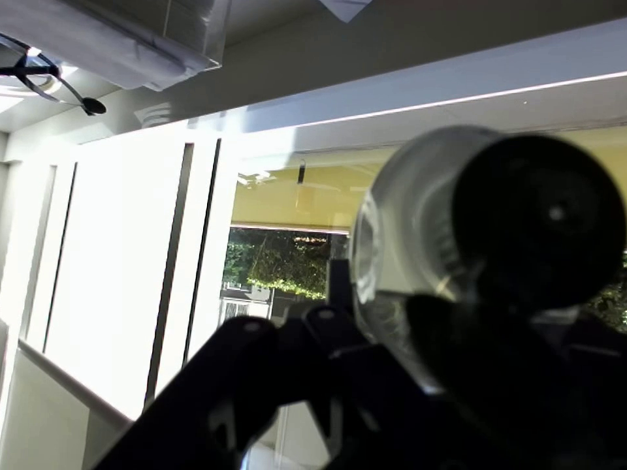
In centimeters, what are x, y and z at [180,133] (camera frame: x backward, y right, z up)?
(-93.0, -25.3, 19.5)

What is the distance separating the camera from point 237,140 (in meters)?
1.096

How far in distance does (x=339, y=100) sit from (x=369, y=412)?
0.545m

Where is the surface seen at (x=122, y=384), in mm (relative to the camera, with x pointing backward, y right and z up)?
(-1228, -480, -376)

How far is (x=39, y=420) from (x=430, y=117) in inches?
61.60

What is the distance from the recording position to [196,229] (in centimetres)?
106.0

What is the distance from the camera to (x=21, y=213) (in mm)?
1822

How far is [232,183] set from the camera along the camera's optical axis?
43.11 inches

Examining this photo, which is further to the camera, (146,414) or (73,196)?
(73,196)

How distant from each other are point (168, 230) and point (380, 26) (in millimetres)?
761

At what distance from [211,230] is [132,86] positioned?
69.4cm

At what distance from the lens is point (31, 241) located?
5.895 feet

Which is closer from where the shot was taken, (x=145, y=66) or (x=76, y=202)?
(x=145, y=66)

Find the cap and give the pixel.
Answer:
(540,222)

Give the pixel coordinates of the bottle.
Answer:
[396,208]

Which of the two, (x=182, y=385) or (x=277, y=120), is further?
(x=277, y=120)

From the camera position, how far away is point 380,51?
49.6 centimetres

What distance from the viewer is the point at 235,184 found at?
109.8 cm

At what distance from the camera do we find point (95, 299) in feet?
4.793
